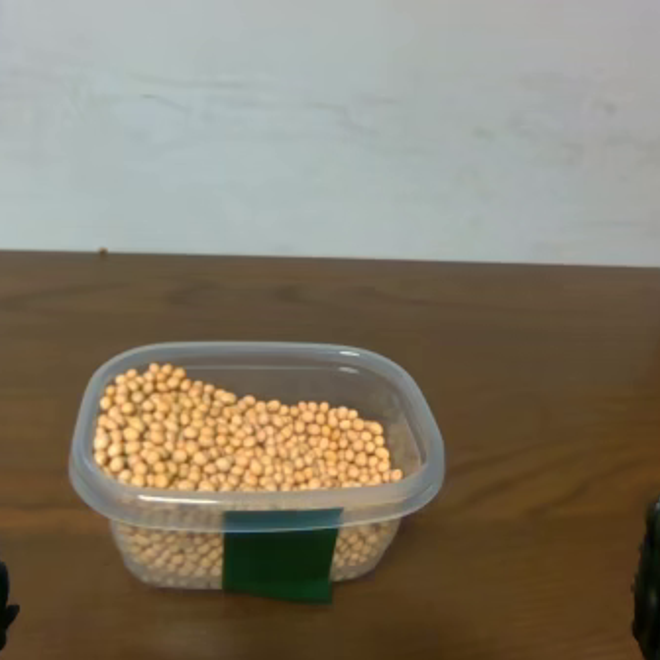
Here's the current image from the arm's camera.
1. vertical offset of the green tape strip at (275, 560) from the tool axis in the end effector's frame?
Shift 12.0 centimetres down.
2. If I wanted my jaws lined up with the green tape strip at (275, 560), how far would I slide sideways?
That's 1.4 centimetres left.
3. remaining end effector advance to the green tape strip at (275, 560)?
The green tape strip at (275, 560): 13.5 centimetres.
